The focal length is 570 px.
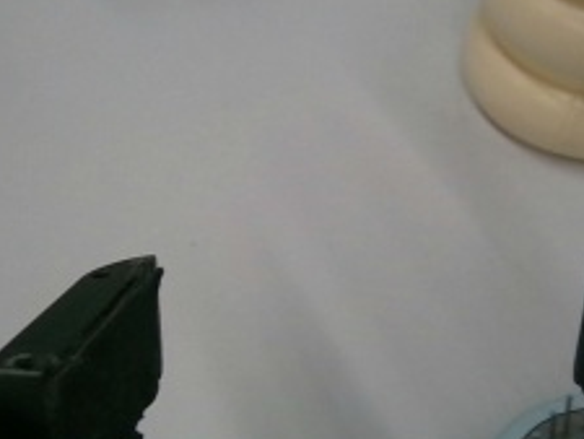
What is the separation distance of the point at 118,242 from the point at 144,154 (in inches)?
1.74

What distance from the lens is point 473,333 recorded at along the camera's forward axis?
185 millimetres

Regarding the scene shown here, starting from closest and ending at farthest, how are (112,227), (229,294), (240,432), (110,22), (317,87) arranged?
(240,432), (229,294), (112,227), (317,87), (110,22)

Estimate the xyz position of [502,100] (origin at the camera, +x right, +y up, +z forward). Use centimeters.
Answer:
(8.3, 4.7, 22.0)

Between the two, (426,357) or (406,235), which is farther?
(406,235)

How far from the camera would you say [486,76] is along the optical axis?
0.738 feet

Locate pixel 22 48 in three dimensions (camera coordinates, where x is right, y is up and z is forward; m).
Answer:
(-0.133, 0.084, 0.287)

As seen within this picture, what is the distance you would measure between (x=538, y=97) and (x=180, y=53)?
16.4 centimetres

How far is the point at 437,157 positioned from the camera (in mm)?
230

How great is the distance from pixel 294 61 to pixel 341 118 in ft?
0.142

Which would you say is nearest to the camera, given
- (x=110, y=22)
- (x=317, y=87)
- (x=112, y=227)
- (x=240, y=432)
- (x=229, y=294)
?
(x=240, y=432)

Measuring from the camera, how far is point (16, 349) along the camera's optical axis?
0.067 m

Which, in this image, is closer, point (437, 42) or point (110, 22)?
point (437, 42)

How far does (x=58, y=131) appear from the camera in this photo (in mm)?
252

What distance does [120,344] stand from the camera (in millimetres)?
78

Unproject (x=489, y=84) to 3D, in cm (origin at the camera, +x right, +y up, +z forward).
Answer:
(7.9, 5.3, 22.4)

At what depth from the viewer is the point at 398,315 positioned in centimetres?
19.1

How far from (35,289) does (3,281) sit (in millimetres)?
13

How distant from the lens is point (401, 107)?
24.8cm

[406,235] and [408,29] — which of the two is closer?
[406,235]

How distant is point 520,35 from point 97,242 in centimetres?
17.2

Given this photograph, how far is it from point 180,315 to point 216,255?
1.04 inches

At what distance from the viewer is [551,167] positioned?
8.78 inches
